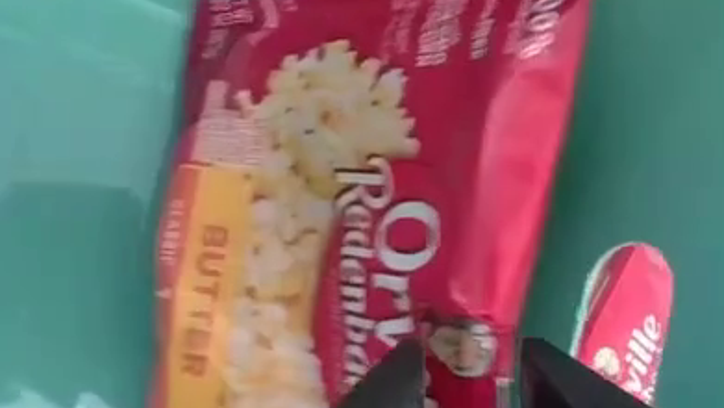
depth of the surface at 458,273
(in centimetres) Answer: About 10.7 cm.
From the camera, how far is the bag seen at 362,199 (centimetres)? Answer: About 12.5 cm.
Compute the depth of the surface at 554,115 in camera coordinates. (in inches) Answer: About 4.4 in.
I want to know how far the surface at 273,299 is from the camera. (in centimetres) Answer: About 13.3 cm.
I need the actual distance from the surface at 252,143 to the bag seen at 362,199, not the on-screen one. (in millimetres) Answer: About 34 mm.
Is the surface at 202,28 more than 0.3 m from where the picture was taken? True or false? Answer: False.
